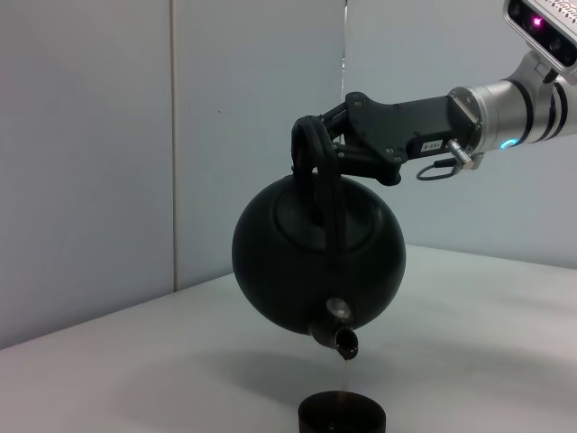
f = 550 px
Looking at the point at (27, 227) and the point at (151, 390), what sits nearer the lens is the point at (151, 390).
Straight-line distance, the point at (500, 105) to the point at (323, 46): 50.1 centimetres.
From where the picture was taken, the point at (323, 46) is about 85.7 centimetres away.
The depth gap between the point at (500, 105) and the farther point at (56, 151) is 9.3 centimetres.
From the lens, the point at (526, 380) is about 43.0 centimetres away.
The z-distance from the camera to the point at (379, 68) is 89.6 centimetres.
